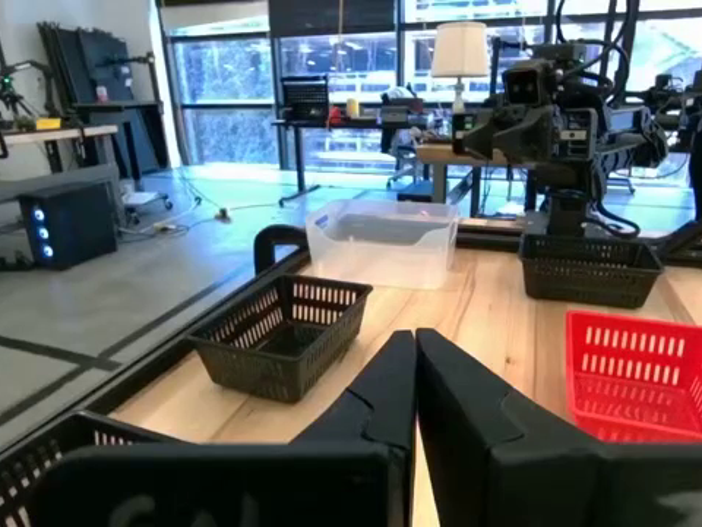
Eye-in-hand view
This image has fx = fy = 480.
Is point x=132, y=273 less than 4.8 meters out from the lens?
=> yep
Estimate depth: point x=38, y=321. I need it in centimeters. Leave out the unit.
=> 249.9
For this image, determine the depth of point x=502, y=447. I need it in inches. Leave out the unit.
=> 2.2
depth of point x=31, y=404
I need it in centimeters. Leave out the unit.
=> 181.8
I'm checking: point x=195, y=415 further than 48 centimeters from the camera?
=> nope
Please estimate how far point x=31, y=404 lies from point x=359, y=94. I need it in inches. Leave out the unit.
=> 139.9
